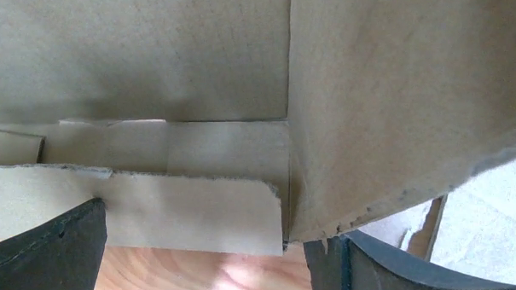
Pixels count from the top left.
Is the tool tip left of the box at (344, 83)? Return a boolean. True
